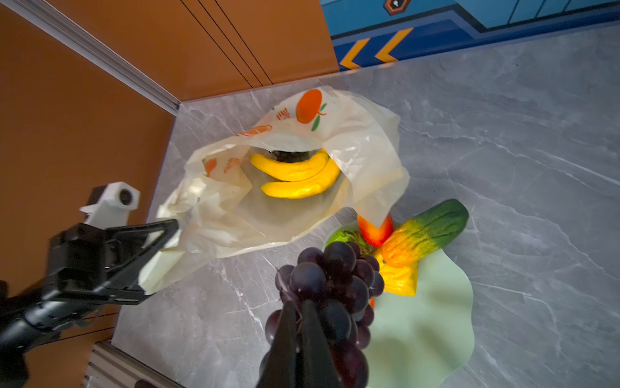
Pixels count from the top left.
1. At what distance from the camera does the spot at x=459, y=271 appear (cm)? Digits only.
29.6
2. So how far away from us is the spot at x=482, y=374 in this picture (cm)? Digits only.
30.5
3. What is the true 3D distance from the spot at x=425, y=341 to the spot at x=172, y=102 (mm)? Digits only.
938
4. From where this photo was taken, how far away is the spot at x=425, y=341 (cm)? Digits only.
31.7
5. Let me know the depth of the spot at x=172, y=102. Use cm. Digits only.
78.2
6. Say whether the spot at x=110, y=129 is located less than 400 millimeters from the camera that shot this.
No
